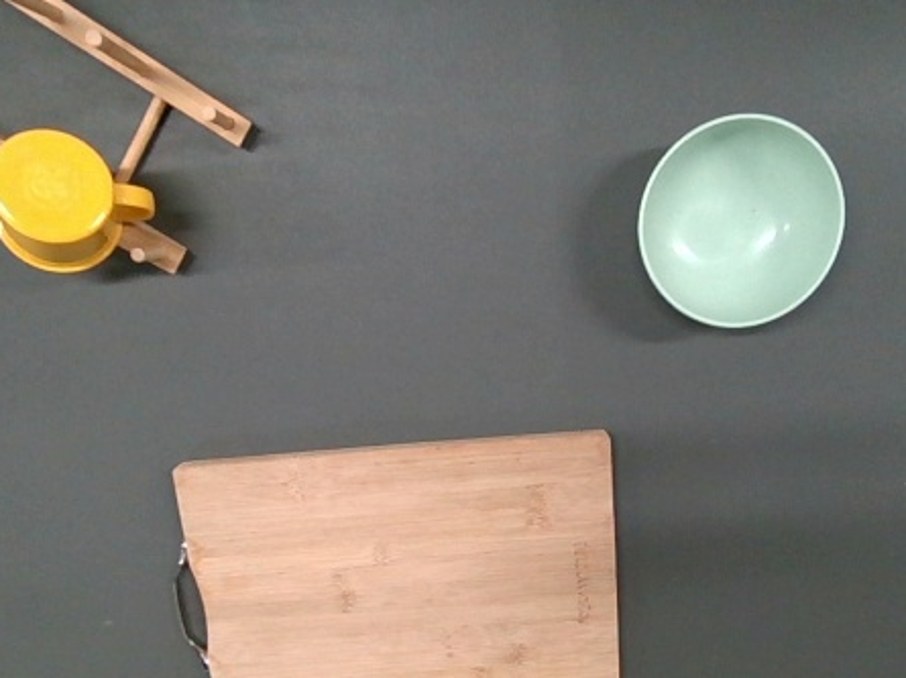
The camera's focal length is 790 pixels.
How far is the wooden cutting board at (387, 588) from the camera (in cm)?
61.8
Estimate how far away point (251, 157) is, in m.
0.55
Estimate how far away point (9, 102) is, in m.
0.54
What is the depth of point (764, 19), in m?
0.53
